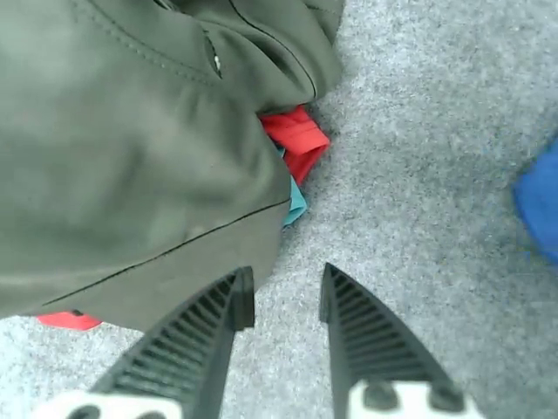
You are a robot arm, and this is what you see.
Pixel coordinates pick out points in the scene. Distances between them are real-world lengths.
As the crow flies, the spot at pixel (269,384) to the spot at pixel (151,183) is 0.165 metres.
The spot at pixel (296,269) lies at roughly 0.245 metres from the camera.
The spot at pixel (35,240) lies at roughly 0.124 metres from the camera.
The spot at pixel (350,160) lies at a distance from the spot at pixel (35,240) of about 0.172 metres.
